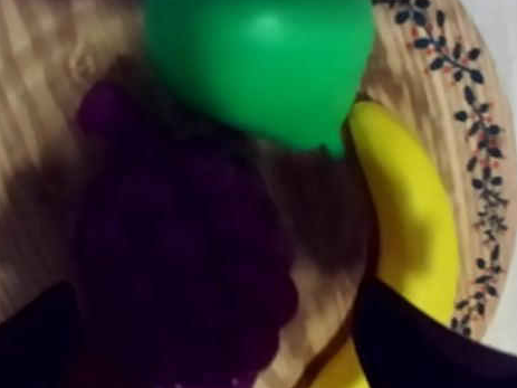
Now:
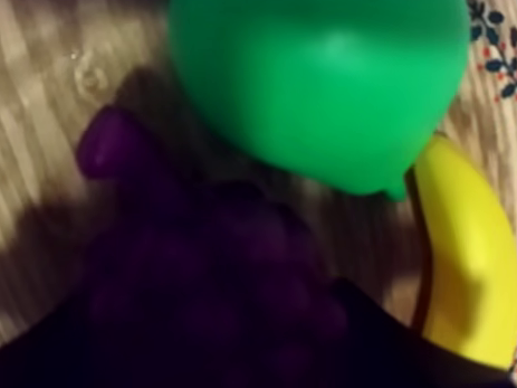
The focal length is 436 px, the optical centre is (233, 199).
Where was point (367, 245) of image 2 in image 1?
[317, 198]
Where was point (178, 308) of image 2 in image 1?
[154, 231]
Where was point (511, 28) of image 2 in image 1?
[438, 11]
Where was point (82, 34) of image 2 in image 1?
[75, 29]
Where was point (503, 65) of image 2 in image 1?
[430, 42]
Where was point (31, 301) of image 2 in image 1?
[33, 255]
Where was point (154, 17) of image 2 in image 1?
[132, 14]
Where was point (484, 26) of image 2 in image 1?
[411, 10]
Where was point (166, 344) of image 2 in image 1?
[146, 262]
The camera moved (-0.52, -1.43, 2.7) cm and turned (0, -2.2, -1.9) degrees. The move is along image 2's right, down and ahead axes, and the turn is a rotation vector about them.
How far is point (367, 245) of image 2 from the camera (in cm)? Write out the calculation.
Match in image 1: (317, 198)
Lens distortion: too large to triangulate
Depth: about 13.8 cm
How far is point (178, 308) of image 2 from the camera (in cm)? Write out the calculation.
Match in image 1: (154, 231)
Lens distortion: small
Without the rotation = (154, 231) rotated by (0, 2.2, 1.9) degrees = (170, 228)
Disparity in y = 228 - 308 = -80 px
Pixels from centre = 228 - 199 = 29 px
Depth = (focal length * move down - pixels from centre * move ahead) / disparity = (436 * (-1.43) - 29 * 2.7) / (-80) = (-623.48 - 78.3) / (-80) = -701.78 / (-80) = 8.8 cm
